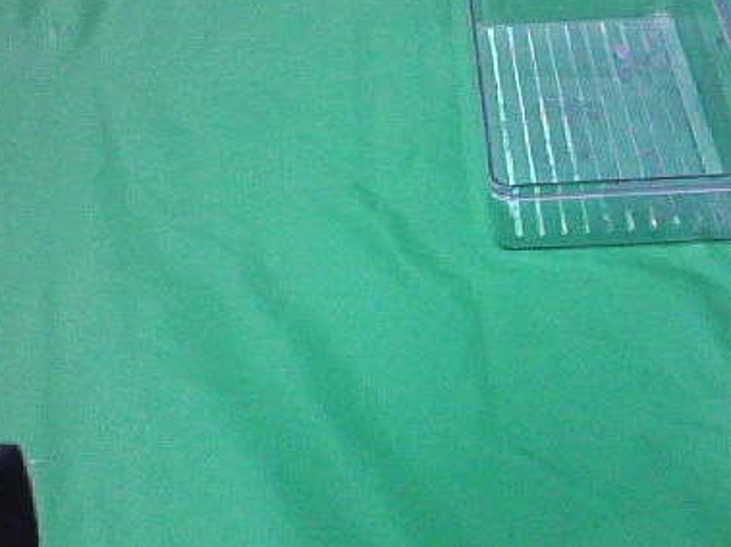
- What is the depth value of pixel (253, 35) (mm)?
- Approximately 568 mm.
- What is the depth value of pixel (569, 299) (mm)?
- Approximately 436 mm.
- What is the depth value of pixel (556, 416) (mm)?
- Approximately 399 mm.
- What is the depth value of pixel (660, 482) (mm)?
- Approximately 378 mm.
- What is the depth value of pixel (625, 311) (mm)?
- Approximately 430 mm.
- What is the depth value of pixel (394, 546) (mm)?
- Approximately 370 mm.
